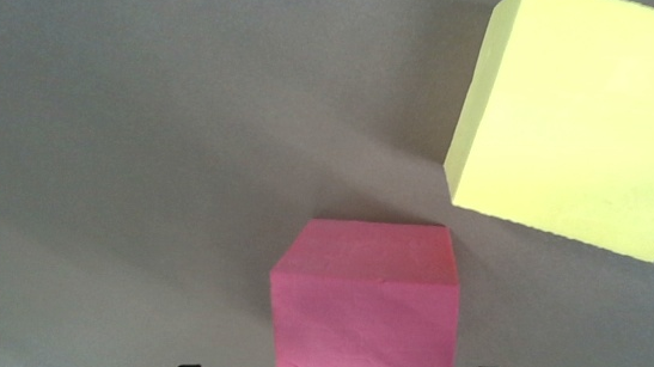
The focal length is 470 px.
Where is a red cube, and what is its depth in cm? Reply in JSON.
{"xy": [365, 326], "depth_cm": 14.7}
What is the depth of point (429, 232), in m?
0.188
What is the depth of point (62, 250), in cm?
22.0
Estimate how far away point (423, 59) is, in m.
0.178
